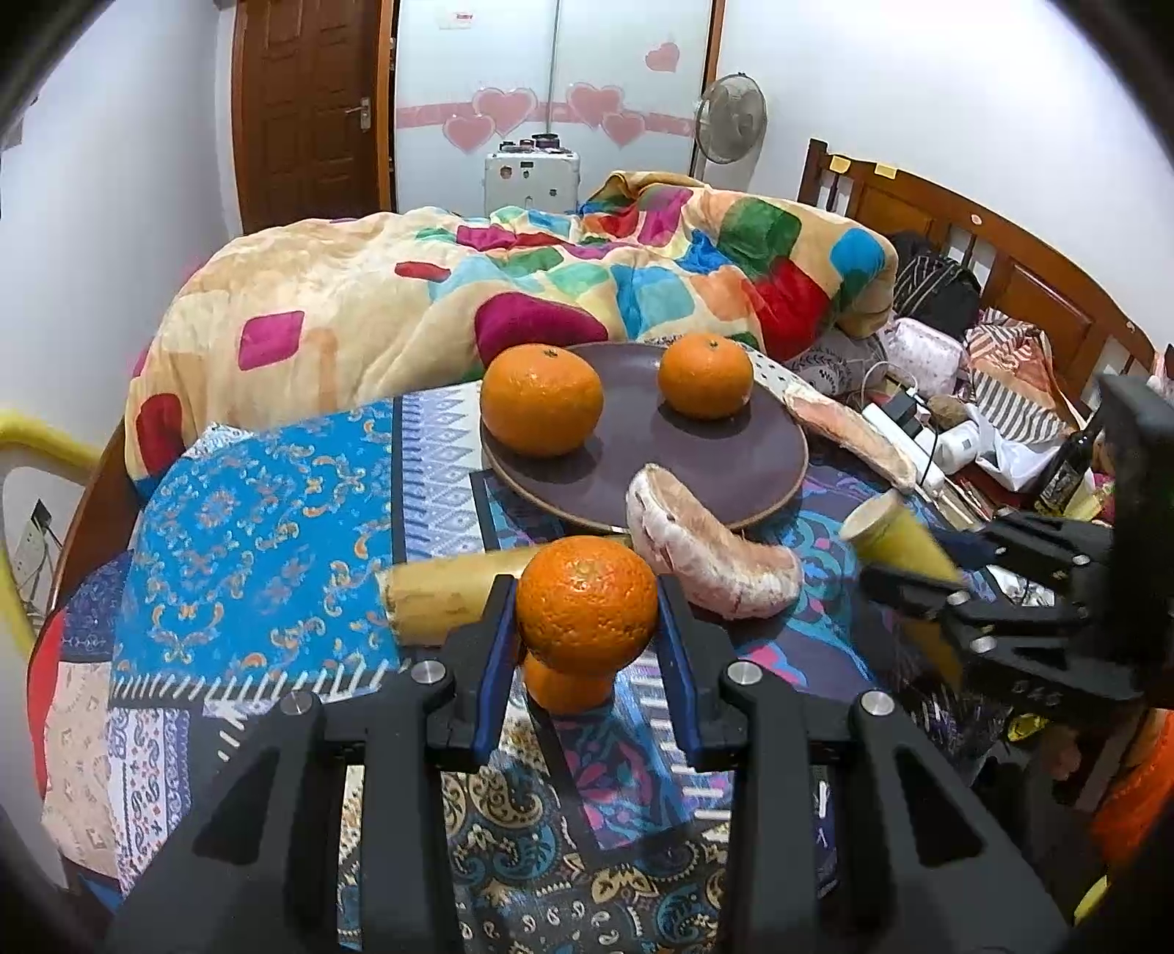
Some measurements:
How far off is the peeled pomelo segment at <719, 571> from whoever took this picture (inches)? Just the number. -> 6
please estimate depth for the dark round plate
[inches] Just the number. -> 10
